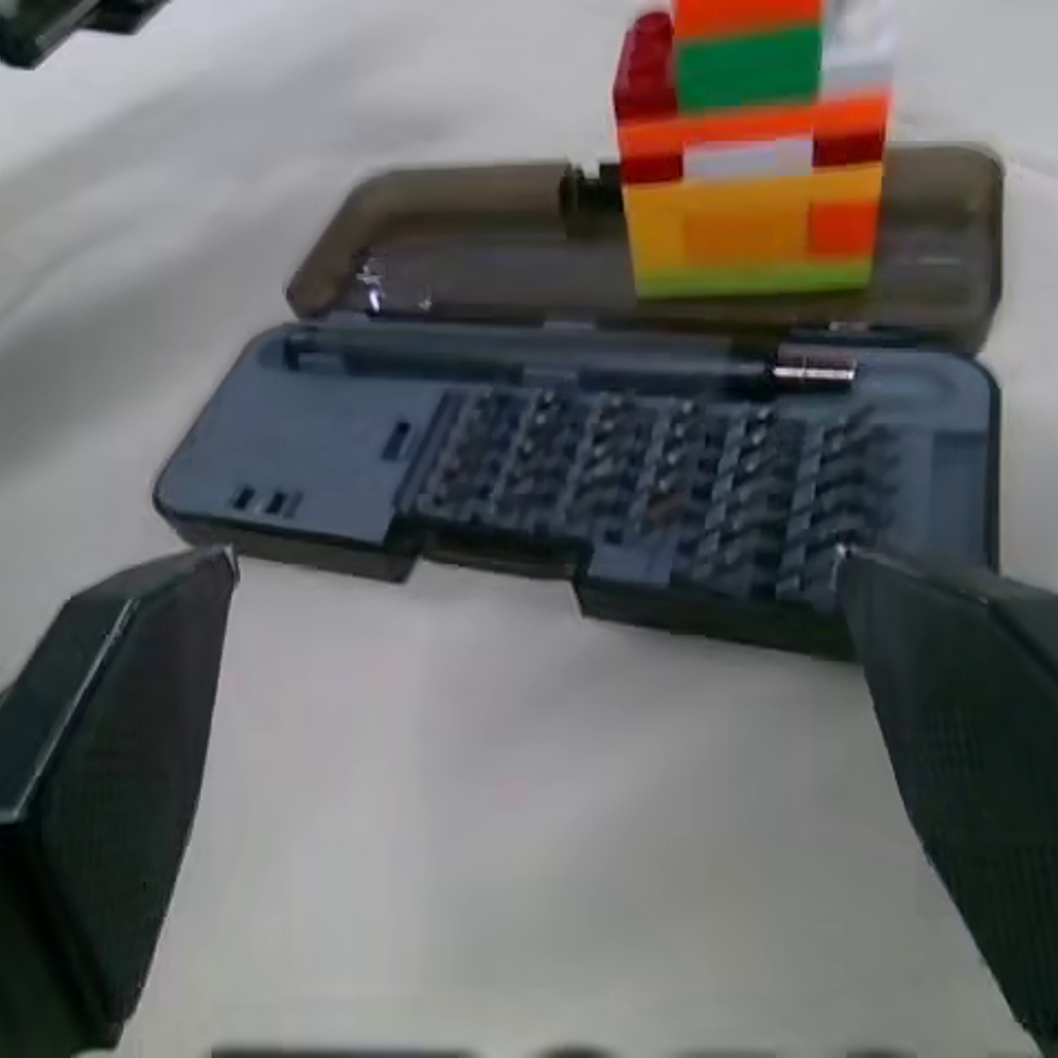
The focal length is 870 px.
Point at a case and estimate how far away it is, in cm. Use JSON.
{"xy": [684, 472], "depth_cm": 20.6}
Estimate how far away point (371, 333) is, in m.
0.259
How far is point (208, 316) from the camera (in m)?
0.324
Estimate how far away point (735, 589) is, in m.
0.185
